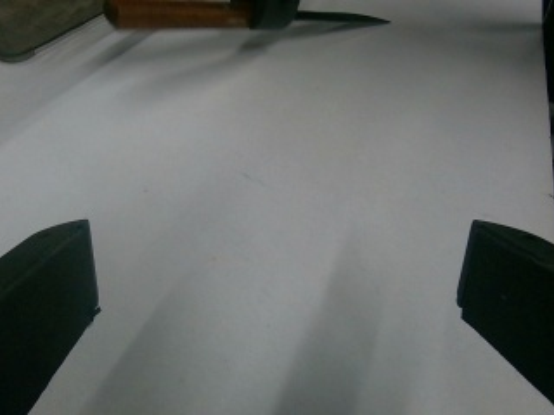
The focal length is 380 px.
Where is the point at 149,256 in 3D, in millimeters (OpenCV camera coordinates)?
(-45, 17, 129)

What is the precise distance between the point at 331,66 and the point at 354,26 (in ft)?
0.192

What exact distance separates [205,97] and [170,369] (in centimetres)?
12.9

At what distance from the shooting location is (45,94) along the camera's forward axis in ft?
0.538

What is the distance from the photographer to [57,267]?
0.067 m

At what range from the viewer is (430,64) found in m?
0.254

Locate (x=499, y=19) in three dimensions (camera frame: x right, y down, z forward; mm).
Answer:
(181, -154, 324)

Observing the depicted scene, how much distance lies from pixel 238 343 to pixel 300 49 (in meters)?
0.182

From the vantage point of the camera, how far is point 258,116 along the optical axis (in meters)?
0.187

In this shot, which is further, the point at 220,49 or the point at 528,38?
the point at 528,38

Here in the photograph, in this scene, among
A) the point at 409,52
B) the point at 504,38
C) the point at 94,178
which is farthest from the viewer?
the point at 504,38

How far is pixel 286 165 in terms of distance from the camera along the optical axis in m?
0.171

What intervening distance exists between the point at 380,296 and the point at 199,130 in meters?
0.105

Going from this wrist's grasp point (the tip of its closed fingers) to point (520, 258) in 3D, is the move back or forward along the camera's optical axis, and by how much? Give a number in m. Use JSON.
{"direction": "back", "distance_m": 0.040}

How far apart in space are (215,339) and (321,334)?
0.035 metres

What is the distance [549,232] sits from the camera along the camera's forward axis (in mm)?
183

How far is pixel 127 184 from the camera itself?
145 millimetres

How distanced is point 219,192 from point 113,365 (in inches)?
2.93

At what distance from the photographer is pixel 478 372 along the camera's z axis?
13.3 centimetres

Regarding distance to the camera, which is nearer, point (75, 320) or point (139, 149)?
point (75, 320)

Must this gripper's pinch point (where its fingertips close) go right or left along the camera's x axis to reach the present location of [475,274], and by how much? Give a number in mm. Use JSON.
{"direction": "right", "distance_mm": 43}

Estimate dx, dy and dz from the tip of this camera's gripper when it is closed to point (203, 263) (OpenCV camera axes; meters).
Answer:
(-0.026, 0.013, 0.019)

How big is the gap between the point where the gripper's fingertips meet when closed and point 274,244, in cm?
3.1

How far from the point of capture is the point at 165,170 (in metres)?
0.154

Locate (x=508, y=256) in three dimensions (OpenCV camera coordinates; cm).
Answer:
(4.4, 0.9, 7.6)

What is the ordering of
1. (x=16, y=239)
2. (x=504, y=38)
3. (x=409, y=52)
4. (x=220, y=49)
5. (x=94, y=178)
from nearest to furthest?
1. (x=16, y=239)
2. (x=94, y=178)
3. (x=220, y=49)
4. (x=409, y=52)
5. (x=504, y=38)

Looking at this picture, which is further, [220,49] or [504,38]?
[504,38]
